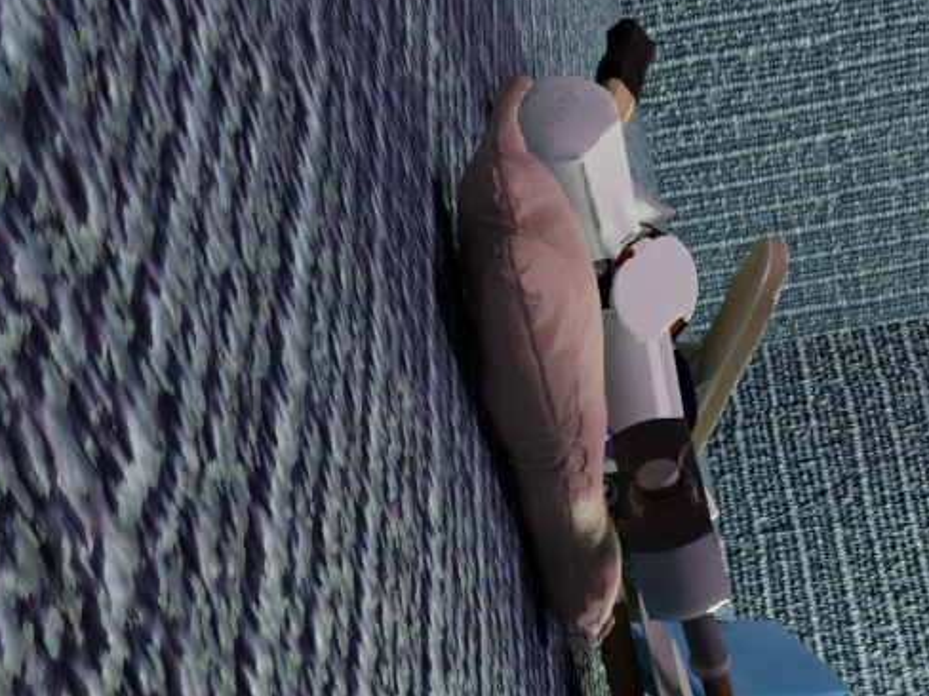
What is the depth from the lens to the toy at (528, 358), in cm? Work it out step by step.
Edge pixels: (499, 89), (586, 645)
Real size across the line of sight ≈ 28.2 cm
Size in the image = √((586 − 499)² + (645 − 89)²) = 563 px
Focal length ≈ 1750 px
Depth = focal length × real size ÷ size in the image = 1750 × 28.2 ÷ 563 = 87.7 cm
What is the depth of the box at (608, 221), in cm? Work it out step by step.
Edge pixels: (541, 80), (670, 336)
Real size across the line of sight ≈ 17.8 cm
Size in the image = √((670 − 541)² + (336 − 80)²) = 287 px
Depth = focal length × real size ÷ size in the image = 1750 × 17.8 ÷ 287 = 108.5 cm
